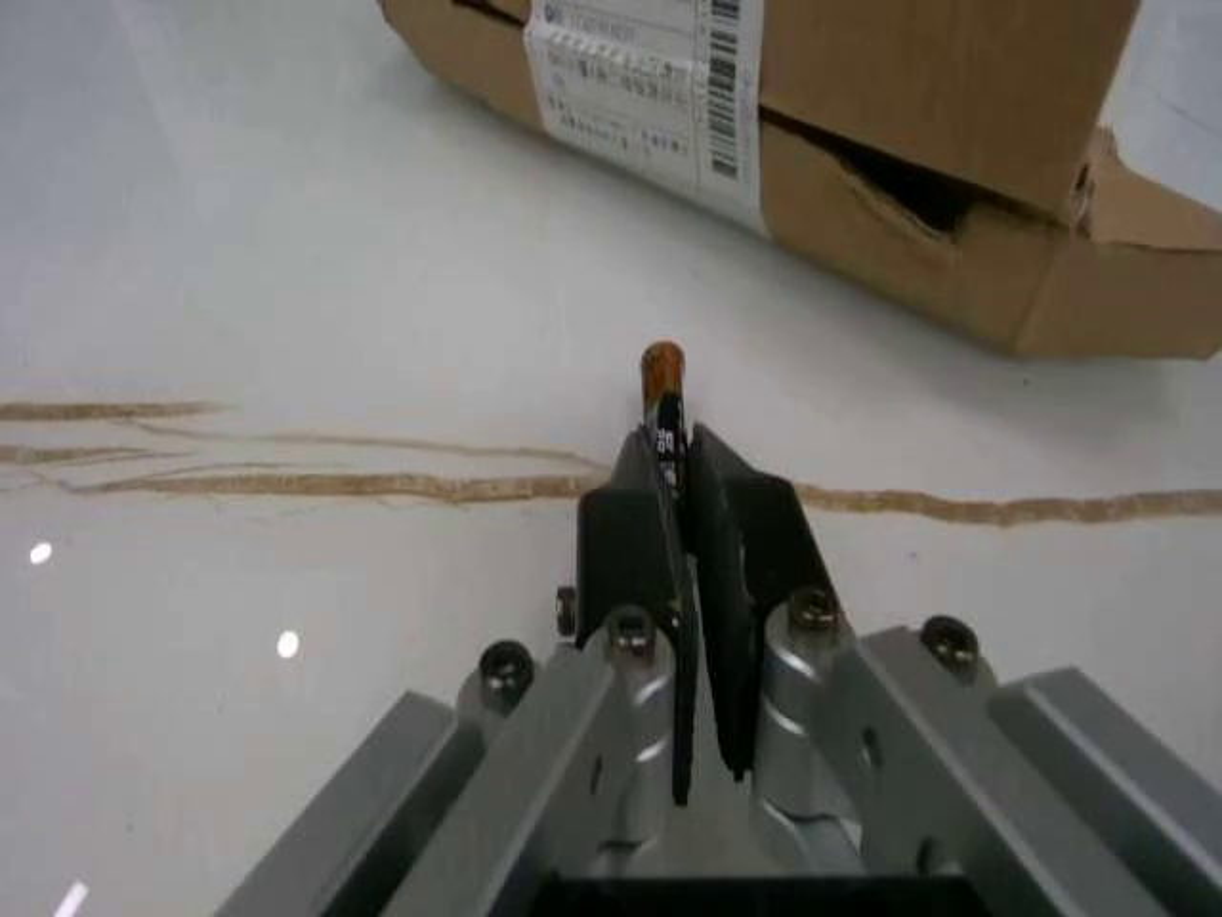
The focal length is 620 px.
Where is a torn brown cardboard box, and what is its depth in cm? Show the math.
Pixel: (978, 90)
Edge pixels: (762, 108), (1100, 108)
Apparent size = 1100 - 762 = 338 px
True size ≈ 6.1 cm
Depth = focal length * true size / apparent size = 620 * 6.1 / 338 = 11.2 cm
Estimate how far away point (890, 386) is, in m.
0.143
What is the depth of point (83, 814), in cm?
10.4
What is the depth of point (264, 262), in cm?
18.1
